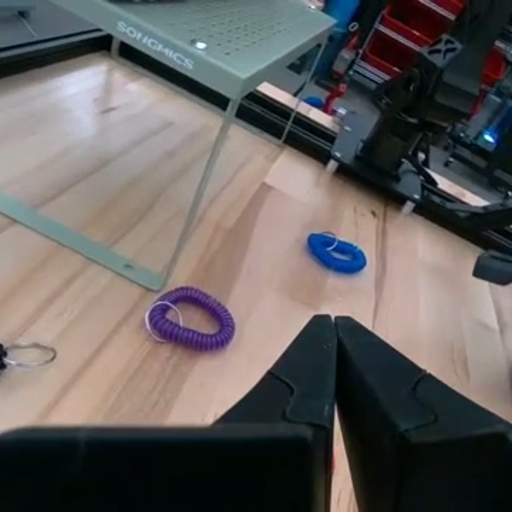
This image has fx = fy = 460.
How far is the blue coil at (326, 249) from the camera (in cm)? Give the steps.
True span ≈ 5.8 cm
Edge pixels: (306, 241), (364, 266)
Span in pixels = √((364 − 306)² + (266 − 241)²) = 63 px
Depth = focal length × true span / span in pixels = 460 × 5.8 / 63 = 42.3 cm
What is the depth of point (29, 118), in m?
0.386
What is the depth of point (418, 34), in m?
3.479
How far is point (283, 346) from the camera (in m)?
0.314
